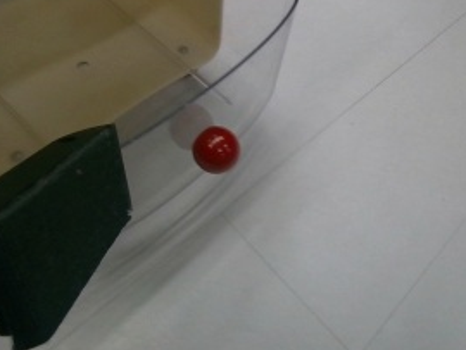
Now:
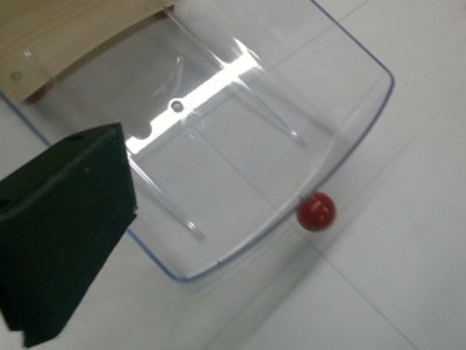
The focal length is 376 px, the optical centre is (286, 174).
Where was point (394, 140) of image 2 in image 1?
[438, 232]
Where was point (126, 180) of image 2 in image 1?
on the gripper
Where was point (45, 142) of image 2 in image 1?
hidden
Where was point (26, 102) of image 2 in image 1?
hidden
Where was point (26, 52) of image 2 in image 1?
[30, 128]
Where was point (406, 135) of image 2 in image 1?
[450, 226]
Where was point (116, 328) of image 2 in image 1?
out of view
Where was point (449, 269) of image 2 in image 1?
out of view
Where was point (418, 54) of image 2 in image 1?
[457, 129]
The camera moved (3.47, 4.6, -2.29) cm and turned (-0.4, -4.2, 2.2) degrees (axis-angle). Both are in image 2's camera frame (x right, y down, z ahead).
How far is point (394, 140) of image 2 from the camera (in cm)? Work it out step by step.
Same point in image 1: (438, 232)
Lens distortion: small
Corrected for the turn = (438, 232) rotated by (0.4, 4.2, -2.2) degrees = (473, 225)
Parallax in y = 225 − 140 = 85 px
Pixels from centre = 225 − 174 = 51 px
Depth = (focal length × move down − pixels from centre × move ahead) / parallax = (376 × 4.6 − 51 × (-2.29)) / 85 = (1729.6 − (-116.79)) / 85 = 1846.39 / 85 = 21.7 cm
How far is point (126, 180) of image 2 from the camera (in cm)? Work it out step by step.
Same point in image 1: it moves with the camera, so can't triangulate
Depth ≈ 8.6 cm
